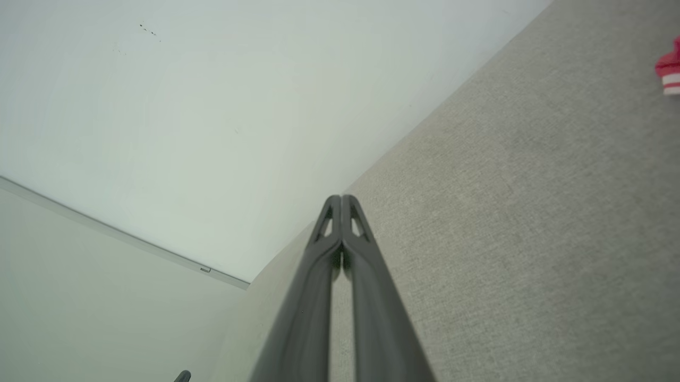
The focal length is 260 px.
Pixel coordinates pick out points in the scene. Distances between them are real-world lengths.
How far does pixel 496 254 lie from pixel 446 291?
0.160ft

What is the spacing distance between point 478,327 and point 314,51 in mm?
540

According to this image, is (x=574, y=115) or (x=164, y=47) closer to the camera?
(x=574, y=115)

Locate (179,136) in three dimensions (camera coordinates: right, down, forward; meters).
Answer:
(-0.428, -0.138, 0.688)

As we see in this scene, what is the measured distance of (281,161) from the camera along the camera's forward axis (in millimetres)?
699

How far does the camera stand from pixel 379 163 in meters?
0.46

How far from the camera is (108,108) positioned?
0.66 meters

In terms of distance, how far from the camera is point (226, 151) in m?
0.70

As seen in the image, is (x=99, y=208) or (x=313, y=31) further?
(x=99, y=208)

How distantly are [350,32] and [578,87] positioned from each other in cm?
41.1

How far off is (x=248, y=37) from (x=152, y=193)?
613mm

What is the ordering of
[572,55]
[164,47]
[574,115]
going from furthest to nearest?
1. [164,47]
2. [572,55]
3. [574,115]

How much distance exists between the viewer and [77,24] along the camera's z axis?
1.764 feet

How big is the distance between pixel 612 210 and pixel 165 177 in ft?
3.09

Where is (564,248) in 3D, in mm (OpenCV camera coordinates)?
(143, 39, 159)

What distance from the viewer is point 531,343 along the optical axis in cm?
14.8

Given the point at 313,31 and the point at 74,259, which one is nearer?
the point at 313,31

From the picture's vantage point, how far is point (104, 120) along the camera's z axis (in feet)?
2.23

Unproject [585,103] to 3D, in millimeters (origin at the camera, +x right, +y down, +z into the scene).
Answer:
(195, -67, 196)

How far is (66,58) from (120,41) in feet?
0.54

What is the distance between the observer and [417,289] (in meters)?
0.23

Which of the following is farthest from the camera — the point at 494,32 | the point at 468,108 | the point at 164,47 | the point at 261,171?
the point at 261,171

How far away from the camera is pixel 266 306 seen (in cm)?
50.9
